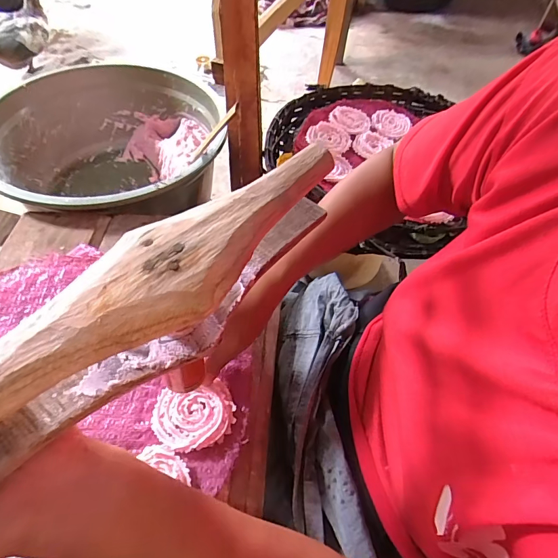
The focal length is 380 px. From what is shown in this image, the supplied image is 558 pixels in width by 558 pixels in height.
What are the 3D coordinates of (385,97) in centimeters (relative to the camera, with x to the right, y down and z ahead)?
(22.7, -38.6, 80.8)

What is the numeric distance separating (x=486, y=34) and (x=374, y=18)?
1.694ft

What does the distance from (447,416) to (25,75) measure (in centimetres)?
186.2

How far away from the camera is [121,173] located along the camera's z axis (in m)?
0.85

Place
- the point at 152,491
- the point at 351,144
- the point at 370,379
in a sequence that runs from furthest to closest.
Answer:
the point at 351,144 > the point at 370,379 > the point at 152,491

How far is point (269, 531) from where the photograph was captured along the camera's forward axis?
26.1 cm

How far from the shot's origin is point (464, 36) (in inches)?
65.59

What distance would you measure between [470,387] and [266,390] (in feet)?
0.78

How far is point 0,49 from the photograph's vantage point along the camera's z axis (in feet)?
4.41

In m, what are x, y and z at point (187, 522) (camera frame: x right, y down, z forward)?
(-0.055, 0.145, 0.226)

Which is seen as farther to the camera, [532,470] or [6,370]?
[532,470]

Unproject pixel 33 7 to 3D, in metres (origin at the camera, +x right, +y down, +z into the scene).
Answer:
(-0.891, -0.984, 1.375)

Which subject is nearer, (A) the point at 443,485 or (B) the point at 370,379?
(A) the point at 443,485

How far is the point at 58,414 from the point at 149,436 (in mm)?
195

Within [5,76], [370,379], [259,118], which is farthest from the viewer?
[5,76]

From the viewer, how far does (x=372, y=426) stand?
15.55 inches

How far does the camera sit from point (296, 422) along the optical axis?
1.406 ft

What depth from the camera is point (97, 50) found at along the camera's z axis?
159.5cm

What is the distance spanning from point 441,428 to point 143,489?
21.2cm

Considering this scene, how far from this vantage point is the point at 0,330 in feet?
1.43

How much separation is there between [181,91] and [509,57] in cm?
152.8

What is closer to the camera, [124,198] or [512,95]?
[512,95]

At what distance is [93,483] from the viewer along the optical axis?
20.9 centimetres
